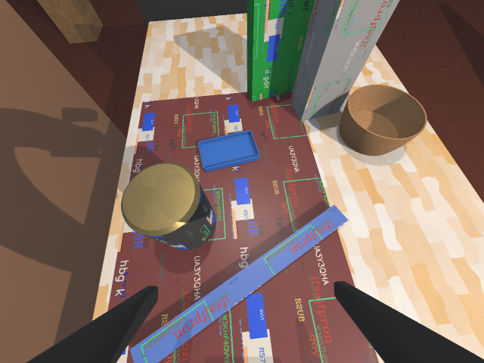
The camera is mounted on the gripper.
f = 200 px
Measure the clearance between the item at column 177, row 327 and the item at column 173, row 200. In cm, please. 5
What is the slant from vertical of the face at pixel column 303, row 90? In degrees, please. 0
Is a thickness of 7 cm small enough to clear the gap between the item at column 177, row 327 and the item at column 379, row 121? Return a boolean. True
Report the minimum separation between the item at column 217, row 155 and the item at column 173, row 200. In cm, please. 5
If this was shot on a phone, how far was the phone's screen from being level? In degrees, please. 26
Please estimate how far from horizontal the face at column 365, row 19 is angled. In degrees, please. 90
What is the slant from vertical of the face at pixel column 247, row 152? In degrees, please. 90
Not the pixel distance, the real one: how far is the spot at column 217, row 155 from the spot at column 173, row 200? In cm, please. 16
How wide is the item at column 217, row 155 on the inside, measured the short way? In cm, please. 5
